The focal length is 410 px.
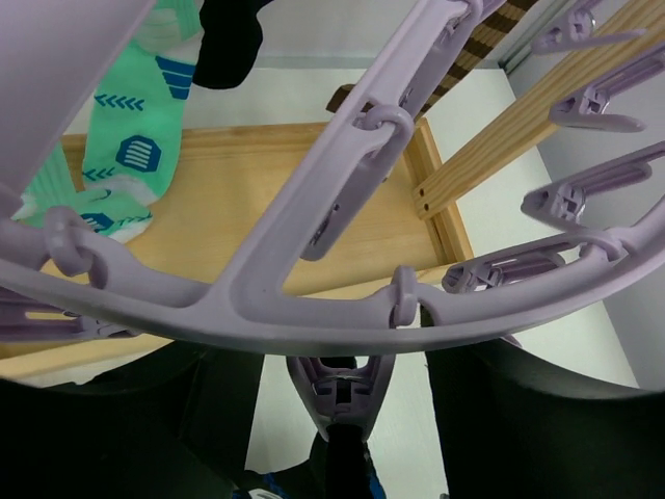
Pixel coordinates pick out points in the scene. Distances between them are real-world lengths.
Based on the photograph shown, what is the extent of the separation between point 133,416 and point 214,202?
1.541ft

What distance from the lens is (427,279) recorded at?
0.514 metres

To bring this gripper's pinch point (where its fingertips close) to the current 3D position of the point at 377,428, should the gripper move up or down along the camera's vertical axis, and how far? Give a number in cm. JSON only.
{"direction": "down", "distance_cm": 19.5}

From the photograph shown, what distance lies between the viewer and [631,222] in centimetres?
64.1

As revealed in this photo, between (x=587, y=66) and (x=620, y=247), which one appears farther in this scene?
(x=587, y=66)

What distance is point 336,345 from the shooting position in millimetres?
79

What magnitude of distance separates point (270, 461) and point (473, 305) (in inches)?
16.62

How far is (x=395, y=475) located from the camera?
47.5cm

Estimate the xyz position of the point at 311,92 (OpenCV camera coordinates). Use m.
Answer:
(-0.040, -0.238, 0.610)

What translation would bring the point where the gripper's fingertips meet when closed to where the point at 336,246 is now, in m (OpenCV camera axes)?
(-0.003, -0.024, 0.388)

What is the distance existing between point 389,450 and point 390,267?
0.227m

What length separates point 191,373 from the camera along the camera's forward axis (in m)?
0.079

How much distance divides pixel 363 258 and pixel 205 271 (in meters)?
0.202

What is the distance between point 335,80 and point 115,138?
0.344 m

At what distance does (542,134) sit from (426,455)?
38.9cm

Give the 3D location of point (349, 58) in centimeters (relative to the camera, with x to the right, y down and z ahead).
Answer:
(1.9, -31.0, 65.5)

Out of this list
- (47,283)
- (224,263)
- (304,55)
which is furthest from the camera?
(304,55)

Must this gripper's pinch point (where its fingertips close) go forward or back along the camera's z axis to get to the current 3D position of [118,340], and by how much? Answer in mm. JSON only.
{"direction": "forward", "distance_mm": 234}

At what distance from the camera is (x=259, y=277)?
0.080 metres

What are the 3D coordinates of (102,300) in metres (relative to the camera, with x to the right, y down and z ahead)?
(-0.041, 0.009, 0.070)

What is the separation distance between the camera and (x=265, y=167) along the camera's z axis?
1.766ft

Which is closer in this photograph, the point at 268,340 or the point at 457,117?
the point at 268,340

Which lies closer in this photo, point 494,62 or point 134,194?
point 134,194

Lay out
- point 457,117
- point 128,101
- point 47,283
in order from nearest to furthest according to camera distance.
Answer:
point 47,283
point 128,101
point 457,117

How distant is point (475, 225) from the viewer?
0.629 meters

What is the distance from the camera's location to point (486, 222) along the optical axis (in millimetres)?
638

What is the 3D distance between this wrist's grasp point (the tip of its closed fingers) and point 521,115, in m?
0.347
